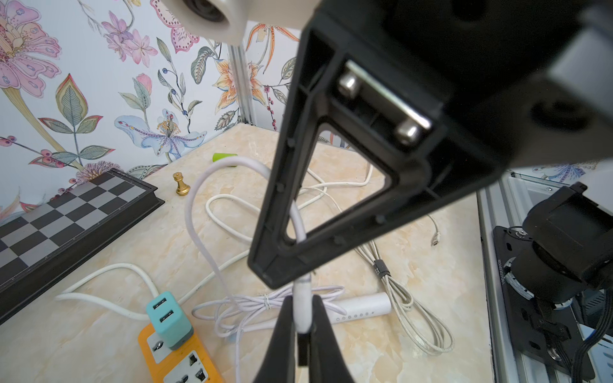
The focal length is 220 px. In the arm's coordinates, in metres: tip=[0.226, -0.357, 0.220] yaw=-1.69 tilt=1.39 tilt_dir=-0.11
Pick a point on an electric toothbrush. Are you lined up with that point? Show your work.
Electric toothbrush: pixel (364, 305)
Where the gripper would land if lowered vertically: (303, 308)
Error right in the image ≈ 0.075 m
Error up in the image ≈ 0.088 m
Image right, in the arm's axes = (cos(yaw), sin(yaw)) = (cos(-1.69), sin(-1.69)) = (-0.119, -0.993)
Image up, in the arm's axes = (-sin(yaw), cos(yaw)) = (0.993, -0.119)
Move = error right × image right + error up × image up = 0.075 × (-0.119, -0.993) + 0.088 × (0.993, -0.119) = (0.078, -0.085) m
Goal = tip + move = (0.226, -0.357) + (0.078, -0.085) = (0.304, -0.442) m
Distance to move = √(0.078² + (-0.085)²) = 0.115 m
Lined up (within 0.02 m)? 0.115 ≥ 0.02, so no
